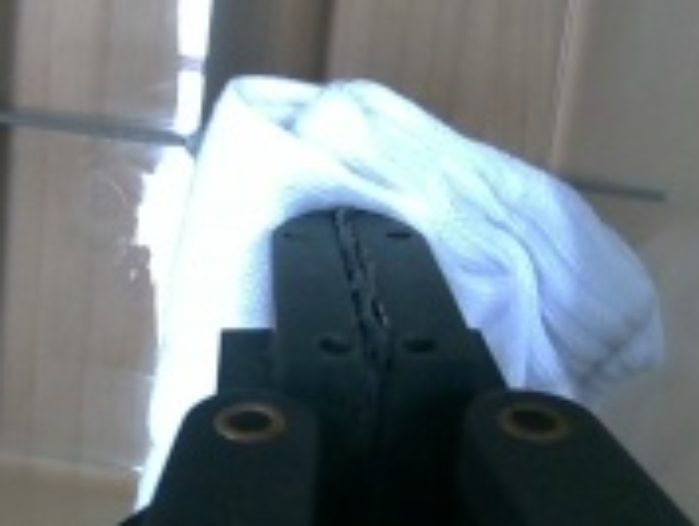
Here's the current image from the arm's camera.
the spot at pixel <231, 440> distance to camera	6.8cm.
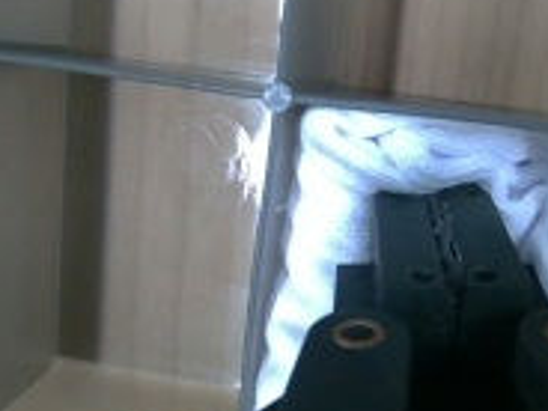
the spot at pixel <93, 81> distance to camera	14.2cm.
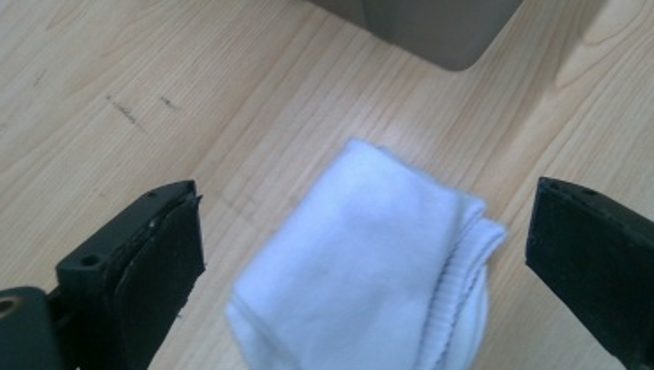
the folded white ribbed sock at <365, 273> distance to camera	14.5cm.
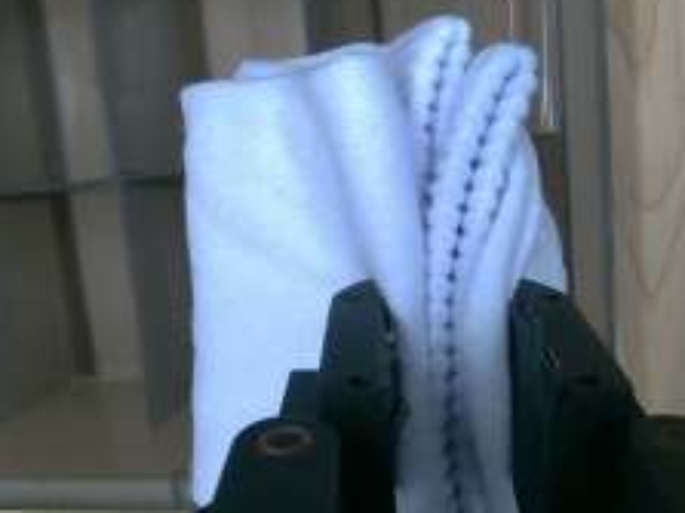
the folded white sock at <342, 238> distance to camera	11.3cm.
